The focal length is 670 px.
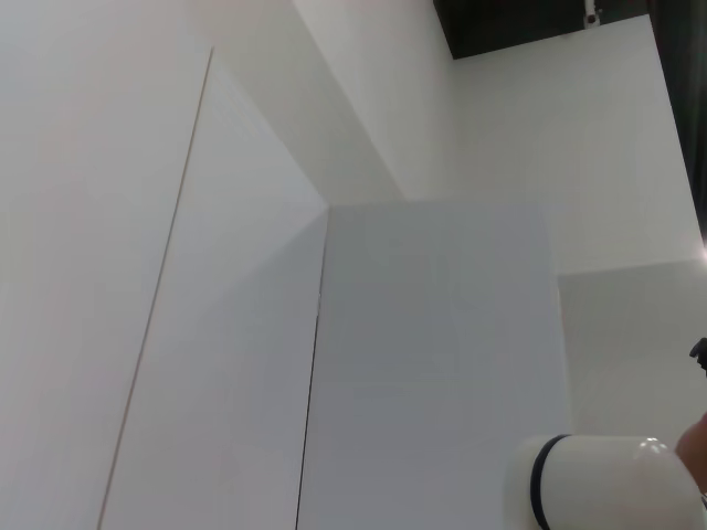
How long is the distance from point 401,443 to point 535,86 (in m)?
1.969

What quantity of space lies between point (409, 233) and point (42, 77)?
698 mm

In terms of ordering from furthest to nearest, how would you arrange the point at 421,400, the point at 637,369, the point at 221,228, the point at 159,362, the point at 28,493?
1. the point at 637,369
2. the point at 421,400
3. the point at 221,228
4. the point at 159,362
5. the point at 28,493

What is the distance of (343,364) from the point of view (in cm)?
108.8

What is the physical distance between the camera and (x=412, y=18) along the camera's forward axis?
2.228 metres

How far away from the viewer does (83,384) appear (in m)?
0.615

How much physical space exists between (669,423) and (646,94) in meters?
1.166

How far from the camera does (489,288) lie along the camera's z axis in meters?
1.083

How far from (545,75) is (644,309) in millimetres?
1032

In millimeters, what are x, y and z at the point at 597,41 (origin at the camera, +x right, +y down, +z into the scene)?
(950, -862, 2575)

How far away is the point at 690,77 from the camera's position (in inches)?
152.43

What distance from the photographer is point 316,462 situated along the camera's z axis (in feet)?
3.349

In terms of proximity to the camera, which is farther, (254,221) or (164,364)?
(254,221)

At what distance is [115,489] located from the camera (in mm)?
641

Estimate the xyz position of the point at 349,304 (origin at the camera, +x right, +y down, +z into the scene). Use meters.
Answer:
(0.006, 0.061, 1.140)

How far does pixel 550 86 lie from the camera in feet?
8.422

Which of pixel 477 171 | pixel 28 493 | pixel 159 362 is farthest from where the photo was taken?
pixel 477 171

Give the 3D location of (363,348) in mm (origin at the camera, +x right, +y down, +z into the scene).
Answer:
(29, 130, 1092)

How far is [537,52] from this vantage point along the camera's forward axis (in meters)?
2.669

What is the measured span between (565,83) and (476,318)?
70.26 inches

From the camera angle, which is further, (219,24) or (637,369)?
(637,369)

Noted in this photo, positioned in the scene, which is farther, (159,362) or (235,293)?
(235,293)

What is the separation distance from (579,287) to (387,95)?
2.926 feet
